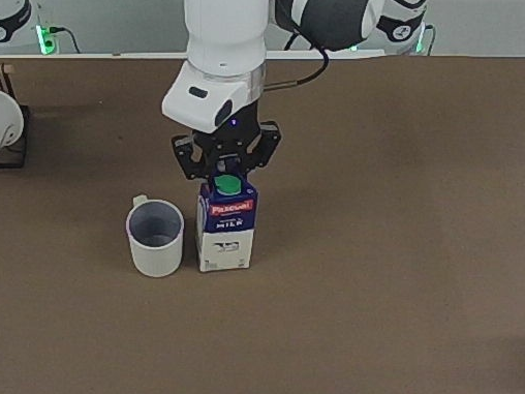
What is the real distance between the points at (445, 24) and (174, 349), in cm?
157.2
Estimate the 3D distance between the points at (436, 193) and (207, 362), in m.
0.48
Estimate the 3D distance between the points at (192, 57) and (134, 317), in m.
0.42
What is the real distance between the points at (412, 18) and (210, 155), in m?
0.71
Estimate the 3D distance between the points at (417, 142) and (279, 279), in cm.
38.0
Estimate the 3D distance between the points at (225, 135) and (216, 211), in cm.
13.6
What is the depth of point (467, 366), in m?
0.90
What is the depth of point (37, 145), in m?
1.11
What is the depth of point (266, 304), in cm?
94.5
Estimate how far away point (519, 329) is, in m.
0.93
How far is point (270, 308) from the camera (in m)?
0.94
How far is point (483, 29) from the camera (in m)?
2.04
